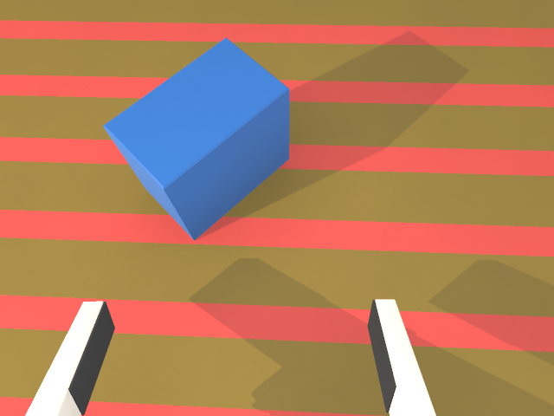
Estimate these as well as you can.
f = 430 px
Tell me: the surface at (448,221) or the block at (206,135), which is nearer the camera?
Answer: The block at (206,135).
which one is more distant the surface at (475,195) or the surface at (79,79)
Answer: The surface at (79,79).
Guess how far the surface at (416,193) is from the lens. Measure in centimetres.
Answer: Approx. 16.4 cm.
Please report the distance between the lens and the surface at (455,269). Measure in centimetres.
Answer: Approx. 15.2 cm.
Distance of the surface at (4,213) relative to the block at (206,135)? Measure in centimetres.
Answer: Approx. 9.6 cm.
How distant is the surface at (368,263) from the surface at (79,79)? Measure in centimetres.
Answer: Approx. 14.7 cm.
How far does the camera sit from the surface at (4,213)? Measure in centimetres.
Answer: Approx. 16.5 cm.
